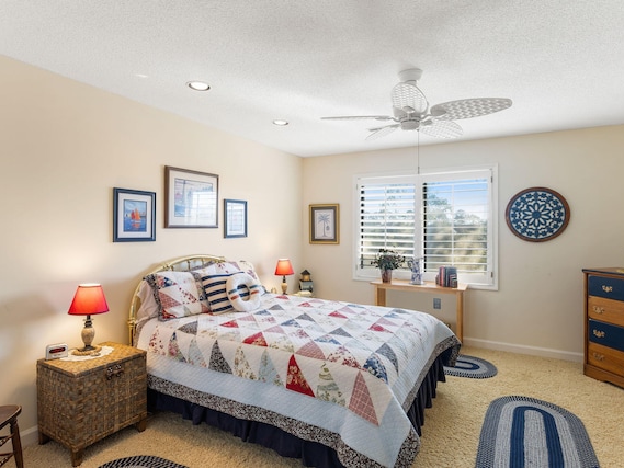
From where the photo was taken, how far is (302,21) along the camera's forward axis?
6.59 feet

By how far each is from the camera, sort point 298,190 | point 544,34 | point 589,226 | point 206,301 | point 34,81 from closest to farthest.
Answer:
point 544,34
point 34,81
point 206,301
point 589,226
point 298,190

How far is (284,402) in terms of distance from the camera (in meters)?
2.24

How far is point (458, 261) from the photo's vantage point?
455cm

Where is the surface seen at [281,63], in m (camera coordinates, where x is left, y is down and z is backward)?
(0.21, -1.16, -2.48)

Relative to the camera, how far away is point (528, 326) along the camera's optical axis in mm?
4180

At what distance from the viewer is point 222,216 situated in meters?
4.09

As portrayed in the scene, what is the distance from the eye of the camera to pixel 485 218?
174 inches

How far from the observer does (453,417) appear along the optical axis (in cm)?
280

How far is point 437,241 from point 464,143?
1264 millimetres

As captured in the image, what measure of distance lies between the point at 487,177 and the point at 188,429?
406 cm

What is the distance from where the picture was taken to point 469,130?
4.06 metres

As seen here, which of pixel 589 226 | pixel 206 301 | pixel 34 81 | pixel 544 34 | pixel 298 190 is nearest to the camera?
pixel 544 34

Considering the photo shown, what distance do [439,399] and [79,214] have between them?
10.7 ft

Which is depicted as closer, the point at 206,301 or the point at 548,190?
the point at 206,301

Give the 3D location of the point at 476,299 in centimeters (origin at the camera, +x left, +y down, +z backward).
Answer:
(-200, 80, -443)

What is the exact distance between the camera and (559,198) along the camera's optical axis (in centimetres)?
398

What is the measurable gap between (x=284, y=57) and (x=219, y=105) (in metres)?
1.10

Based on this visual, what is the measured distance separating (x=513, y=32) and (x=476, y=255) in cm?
288

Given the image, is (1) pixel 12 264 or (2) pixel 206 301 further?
(2) pixel 206 301

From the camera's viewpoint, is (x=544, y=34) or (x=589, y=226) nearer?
(x=544, y=34)

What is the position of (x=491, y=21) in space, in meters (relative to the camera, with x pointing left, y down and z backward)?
(-0.98, -1.16, -1.99)

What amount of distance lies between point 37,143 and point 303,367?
2.37 metres
